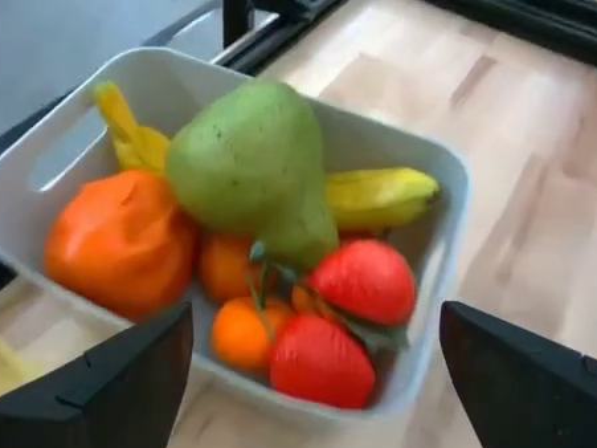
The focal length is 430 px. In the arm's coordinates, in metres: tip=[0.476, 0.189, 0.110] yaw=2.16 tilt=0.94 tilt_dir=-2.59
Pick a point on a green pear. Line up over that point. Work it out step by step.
Green pear: pixel (256, 158)
Going straight down, the gripper lands at: (300, 385)
Gap right in the image ≈ -0.019 m
Gap up in the image ≈ 0.080 m
Image right, in the arm's axes = (cos(yaw), sin(yaw)) = (cos(2.16), sin(2.16)) = (-0.556, 0.831)
Image up, in the arm's axes = (-sin(yaw), cos(yaw)) = (-0.831, -0.556)
Move = gap right × image right + gap up × image up = -0.019 × (-0.556, 0.831) + 0.080 × (-0.831, -0.556) = (-0.056, -0.060) m
Goal = tip + move = (0.476, 0.189) + (-0.056, -0.060) = (0.420, 0.129) m
Length of the move = √((-0.056)² + (-0.060)²) = 0.082 m
Already lined up (within 0.02 m)? 0.082 ≥ 0.02, so no
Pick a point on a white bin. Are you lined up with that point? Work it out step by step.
White bin: pixel (434, 172)
Going straight down, the gripper lands at: (300, 385)
Gap right in the image ≈ 0.069 m
Gap up in the image ≈ 0.101 m
Image right, in the arm's axes = (cos(yaw), sin(yaw)) = (cos(2.16), sin(2.16)) = (-0.556, 0.831)
Image up, in the arm's axes = (-sin(yaw), cos(yaw)) = (-0.831, -0.556)
Move = gap right × image right + gap up × image up = 0.069 × (-0.556, 0.831) + 0.101 × (-0.831, -0.556) = (-0.122, 0.001) m
Goal = tip + move = (0.476, 0.189) + (-0.122, 0.001) = (0.354, 0.190) m
Length of the move = √((-0.122)² + 0.001²) = 0.122 m
Lined up (within 0.02 m)? 0.122 ≥ 0.02, so no
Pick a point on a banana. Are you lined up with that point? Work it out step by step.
Banana: pixel (384, 196)
Going straight down, the gripper lands at: (300, 385)
Gap right in the image ≈ 0.043 m
Gap up in the image ≈ 0.090 m
Image right, in the arm's axes = (cos(yaw), sin(yaw)) = (cos(2.16), sin(2.16)) = (-0.556, 0.831)
Image up, in the arm's axes = (-sin(yaw), cos(yaw)) = (-0.831, -0.556)
Move = gap right × image right + gap up × image up = 0.043 × (-0.556, 0.831) + 0.090 × (-0.831, -0.556) = (-0.099, -0.014) m
Goal = tip + move = (0.476, 0.189) + (-0.099, -0.014) = (0.377, 0.175) m
Length of the move = √((-0.099)² + (-0.014)²) = 0.100 m
Lined up (within 0.02 m)? 0.100 ≥ 0.02, so no
